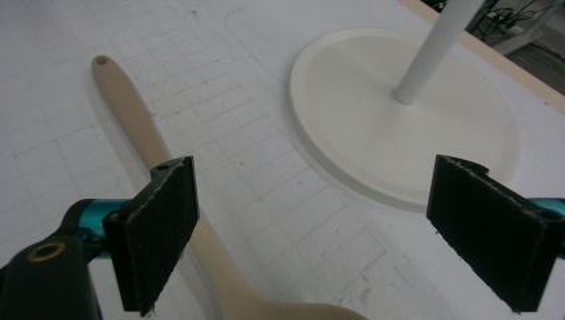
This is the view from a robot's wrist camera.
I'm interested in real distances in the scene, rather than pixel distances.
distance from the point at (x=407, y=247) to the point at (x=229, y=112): 166 mm
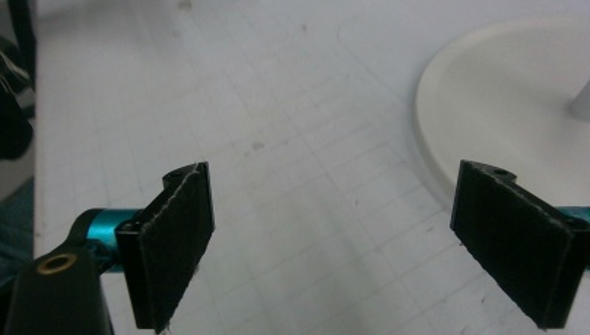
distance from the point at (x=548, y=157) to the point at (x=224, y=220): 197 mm
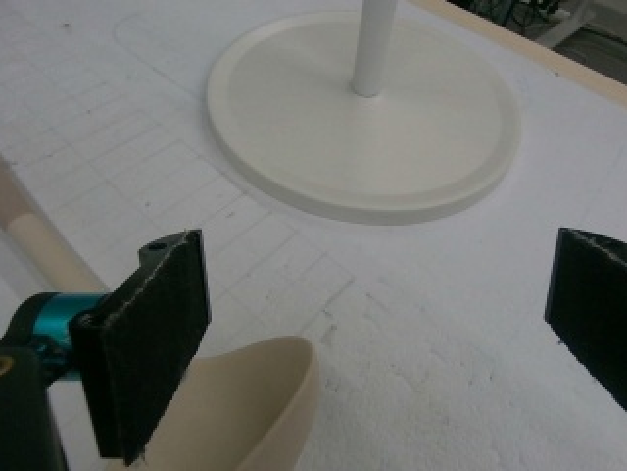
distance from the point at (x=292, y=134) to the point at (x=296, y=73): 61 mm
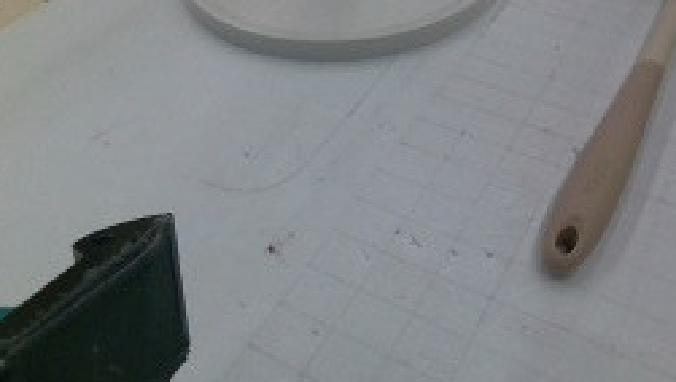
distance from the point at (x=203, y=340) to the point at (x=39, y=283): 76 mm
